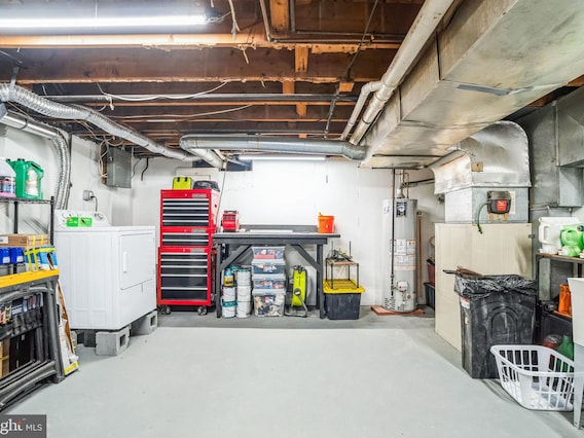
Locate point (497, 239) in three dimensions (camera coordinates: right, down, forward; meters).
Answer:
(2.12, 0.21, 2.98)

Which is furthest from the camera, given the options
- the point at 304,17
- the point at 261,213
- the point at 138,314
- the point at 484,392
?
the point at 261,213

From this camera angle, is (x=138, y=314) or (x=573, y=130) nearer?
(x=573, y=130)

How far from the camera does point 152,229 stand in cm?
388

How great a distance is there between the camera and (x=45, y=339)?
2.65m

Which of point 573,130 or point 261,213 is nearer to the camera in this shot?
point 573,130

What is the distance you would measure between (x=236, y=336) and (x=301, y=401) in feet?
5.03

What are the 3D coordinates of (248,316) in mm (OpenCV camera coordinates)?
(-636, 1436, 4442)

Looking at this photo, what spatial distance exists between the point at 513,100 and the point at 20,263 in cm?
391

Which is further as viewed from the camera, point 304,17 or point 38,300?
point 38,300

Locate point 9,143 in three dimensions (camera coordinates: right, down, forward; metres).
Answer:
(-2.85, -0.77, 3.15)

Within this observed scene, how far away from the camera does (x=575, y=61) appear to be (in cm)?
144

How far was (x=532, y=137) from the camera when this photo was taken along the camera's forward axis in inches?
118

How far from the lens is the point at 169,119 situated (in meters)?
3.56

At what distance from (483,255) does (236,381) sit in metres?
2.69

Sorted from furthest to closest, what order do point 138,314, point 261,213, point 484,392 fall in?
1. point 261,213
2. point 138,314
3. point 484,392

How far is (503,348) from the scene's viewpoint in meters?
2.45

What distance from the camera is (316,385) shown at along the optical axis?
2492 mm

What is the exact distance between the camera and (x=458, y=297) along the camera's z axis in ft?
10.5

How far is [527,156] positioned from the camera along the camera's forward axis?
117 inches

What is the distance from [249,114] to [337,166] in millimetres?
2120

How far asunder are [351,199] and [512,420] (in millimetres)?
3635

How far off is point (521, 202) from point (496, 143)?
26.1 inches
